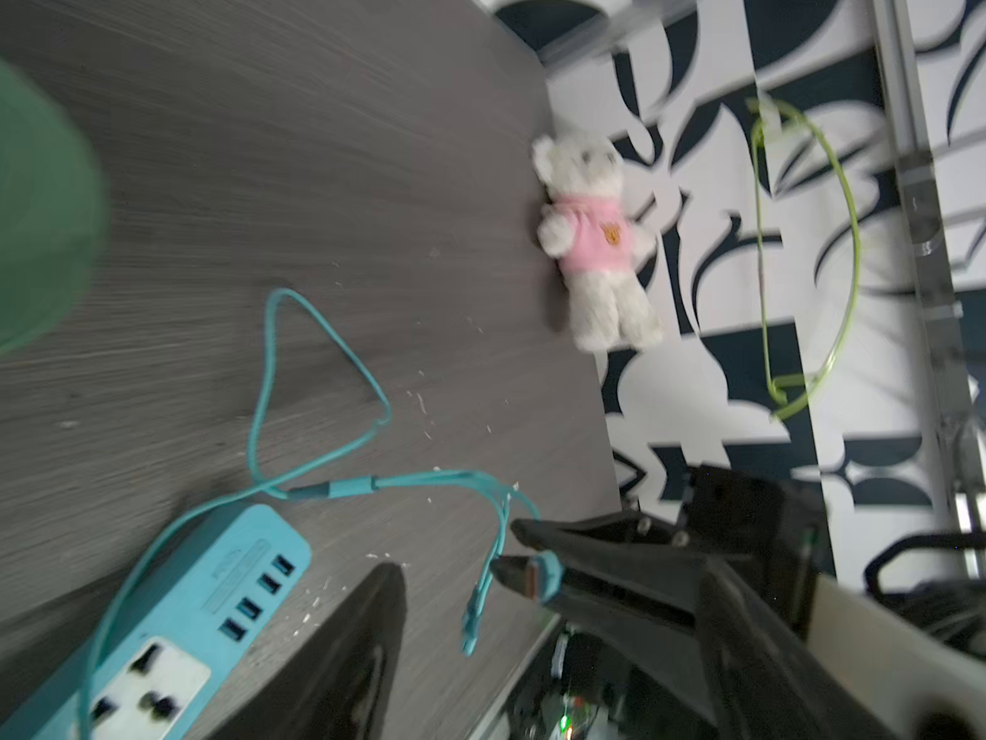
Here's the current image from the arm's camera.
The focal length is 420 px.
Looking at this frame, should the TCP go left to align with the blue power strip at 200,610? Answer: yes
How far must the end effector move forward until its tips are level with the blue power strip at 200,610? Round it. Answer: About 0.06 metres, forward only.
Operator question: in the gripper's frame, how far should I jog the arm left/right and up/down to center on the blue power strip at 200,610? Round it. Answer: Go 0.16 metres left and 0.10 metres down.
